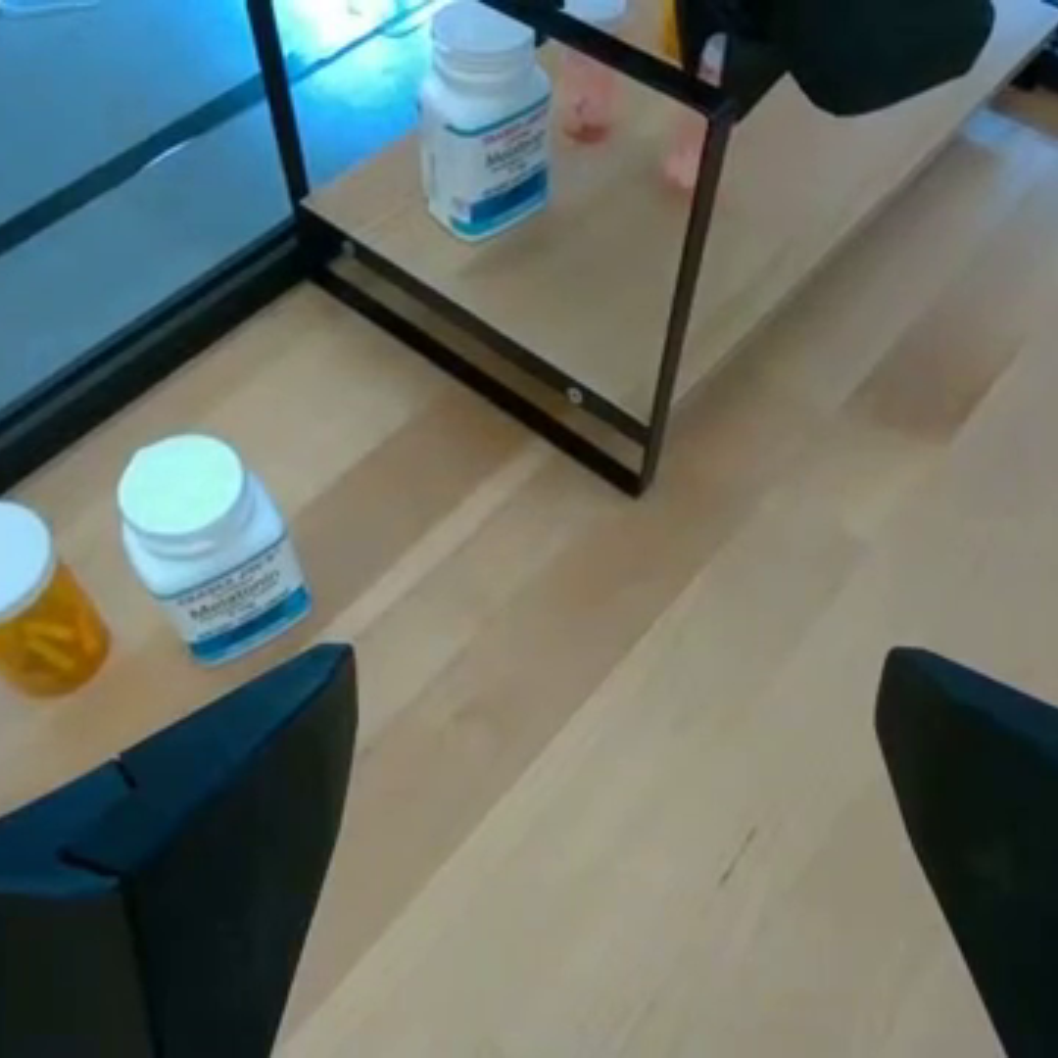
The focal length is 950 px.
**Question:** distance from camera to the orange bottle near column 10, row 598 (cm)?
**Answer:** 29.3

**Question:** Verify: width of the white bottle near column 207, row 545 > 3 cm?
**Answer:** Yes.

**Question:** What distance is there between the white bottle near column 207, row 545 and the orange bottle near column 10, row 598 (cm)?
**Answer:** 6.2

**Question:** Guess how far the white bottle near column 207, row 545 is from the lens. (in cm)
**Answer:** 29.8

